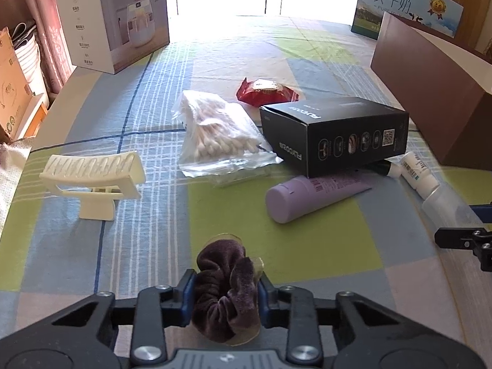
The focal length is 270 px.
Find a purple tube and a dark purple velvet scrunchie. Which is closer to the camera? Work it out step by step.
Purple tube: at (307, 198), depth ≈ 19.6 cm
Dark purple velvet scrunchie: at (225, 291), depth ≈ 13.9 cm
Comparison: 13.9 < 19.6
Closer to the camera: dark purple velvet scrunchie
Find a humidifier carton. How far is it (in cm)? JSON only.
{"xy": [124, 21], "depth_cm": 30.2}
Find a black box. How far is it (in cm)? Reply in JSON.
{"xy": [336, 132], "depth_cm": 19.0}
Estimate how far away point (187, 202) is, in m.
0.223
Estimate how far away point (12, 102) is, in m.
0.786
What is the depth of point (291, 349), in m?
0.063
